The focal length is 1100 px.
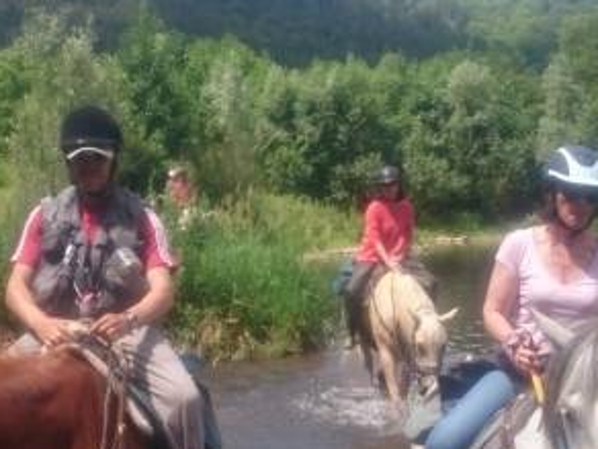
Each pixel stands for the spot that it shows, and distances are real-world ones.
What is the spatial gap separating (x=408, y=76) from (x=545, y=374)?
218 ft

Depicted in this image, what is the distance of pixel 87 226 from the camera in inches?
211

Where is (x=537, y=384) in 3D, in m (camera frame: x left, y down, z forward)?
(-1.05, 0.70, 4.92)

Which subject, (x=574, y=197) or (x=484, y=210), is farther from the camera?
(x=484, y=210)

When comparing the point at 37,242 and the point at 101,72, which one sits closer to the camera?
the point at 37,242

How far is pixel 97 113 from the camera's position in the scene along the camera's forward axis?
532 centimetres

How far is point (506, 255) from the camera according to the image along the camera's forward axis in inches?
216

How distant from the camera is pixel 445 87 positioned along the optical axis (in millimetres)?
64715

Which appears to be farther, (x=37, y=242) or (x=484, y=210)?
(x=484, y=210)

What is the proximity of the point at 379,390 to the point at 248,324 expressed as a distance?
4.05 metres

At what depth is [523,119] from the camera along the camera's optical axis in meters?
64.2

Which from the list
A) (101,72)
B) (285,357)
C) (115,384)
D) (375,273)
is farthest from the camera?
(101,72)

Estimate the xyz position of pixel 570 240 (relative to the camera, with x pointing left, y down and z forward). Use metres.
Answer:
(-1.30, 0.08, 5.37)

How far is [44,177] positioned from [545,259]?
14.5 meters

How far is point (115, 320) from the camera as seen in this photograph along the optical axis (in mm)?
4873

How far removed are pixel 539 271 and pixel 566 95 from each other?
5825 centimetres

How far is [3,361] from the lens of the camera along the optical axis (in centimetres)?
422

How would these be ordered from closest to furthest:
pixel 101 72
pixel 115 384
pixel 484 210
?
pixel 115 384 < pixel 101 72 < pixel 484 210

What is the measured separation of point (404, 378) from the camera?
12.3 meters

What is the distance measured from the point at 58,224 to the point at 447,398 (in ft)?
7.56

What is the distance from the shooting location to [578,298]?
17.3 feet

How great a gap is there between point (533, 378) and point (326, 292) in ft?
43.8

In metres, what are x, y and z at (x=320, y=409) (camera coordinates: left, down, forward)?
(-0.25, 2.20, 13.25)
